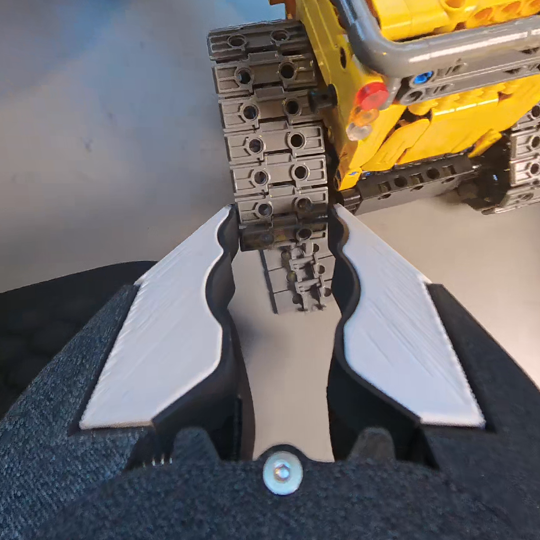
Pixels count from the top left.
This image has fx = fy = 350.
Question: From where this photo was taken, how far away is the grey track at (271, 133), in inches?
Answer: 5.2

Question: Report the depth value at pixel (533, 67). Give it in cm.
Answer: 9.7

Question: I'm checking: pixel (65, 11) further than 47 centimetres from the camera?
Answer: no

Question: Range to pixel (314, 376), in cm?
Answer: 17.9

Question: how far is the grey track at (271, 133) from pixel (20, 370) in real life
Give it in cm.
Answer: 14.9

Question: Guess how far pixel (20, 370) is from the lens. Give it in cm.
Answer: 16.5

